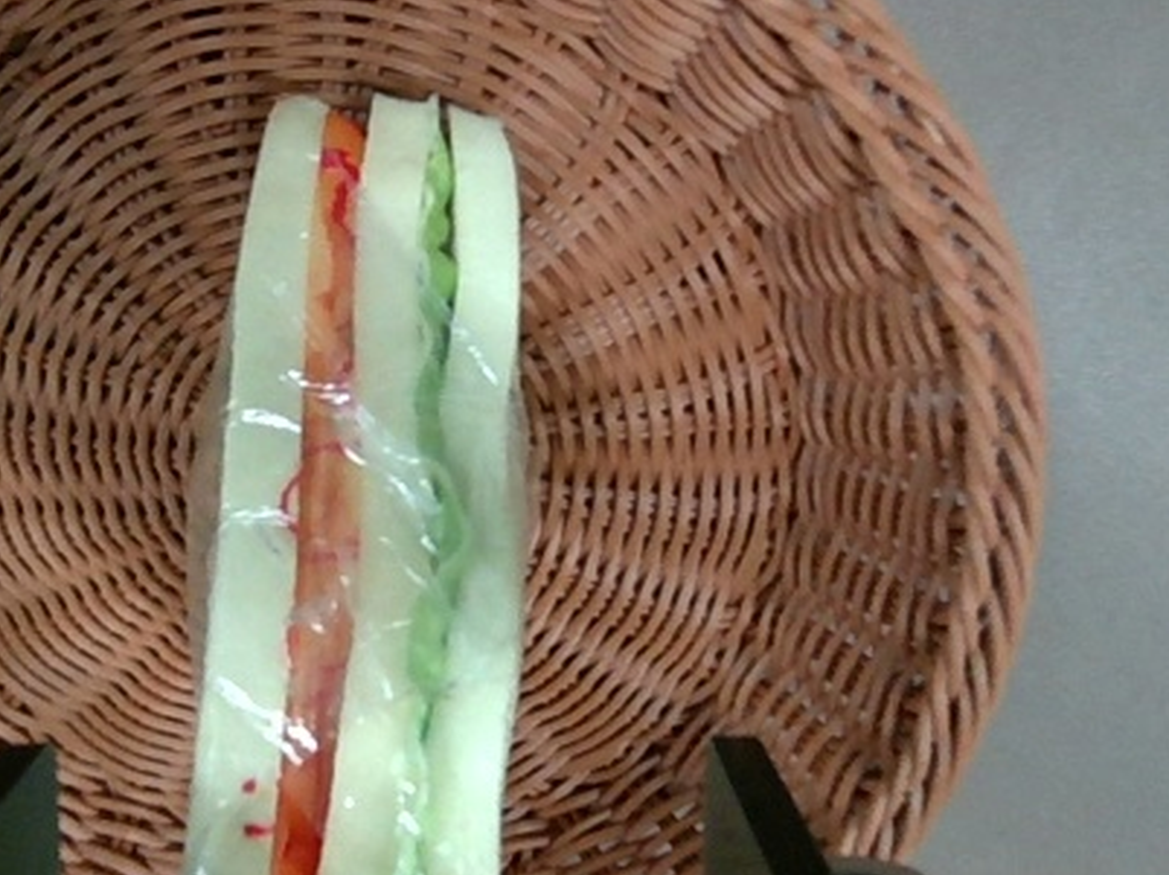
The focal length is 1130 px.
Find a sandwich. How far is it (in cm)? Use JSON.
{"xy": [362, 492], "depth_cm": 18.6}
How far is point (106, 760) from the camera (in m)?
0.277
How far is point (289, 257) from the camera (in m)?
0.195
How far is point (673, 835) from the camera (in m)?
0.267
